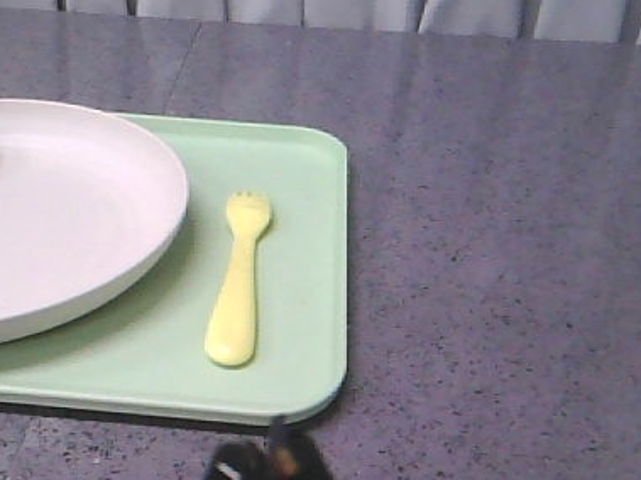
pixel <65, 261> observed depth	422 mm.
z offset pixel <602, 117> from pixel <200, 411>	300 mm.
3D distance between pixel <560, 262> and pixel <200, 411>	226 mm.
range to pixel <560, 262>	458 mm.
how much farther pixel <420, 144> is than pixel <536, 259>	112 mm.
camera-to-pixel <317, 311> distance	403 mm.
